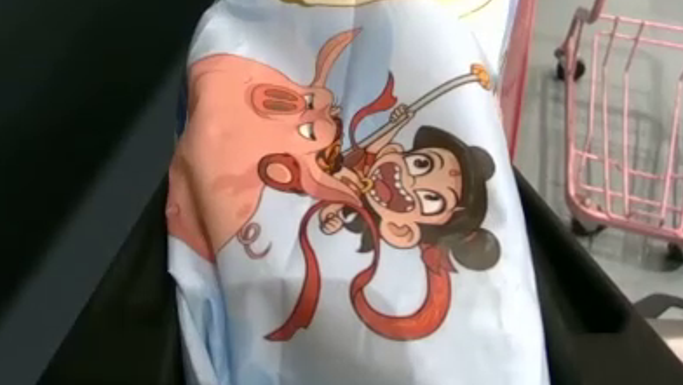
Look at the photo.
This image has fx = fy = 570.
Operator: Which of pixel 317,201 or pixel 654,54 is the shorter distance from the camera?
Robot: Pixel 317,201.
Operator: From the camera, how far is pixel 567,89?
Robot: About 1.60 m.
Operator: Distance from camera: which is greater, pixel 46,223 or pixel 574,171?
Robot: Pixel 574,171.
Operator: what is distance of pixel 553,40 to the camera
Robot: About 1.77 m.
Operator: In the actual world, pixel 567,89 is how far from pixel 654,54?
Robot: About 0.35 m.
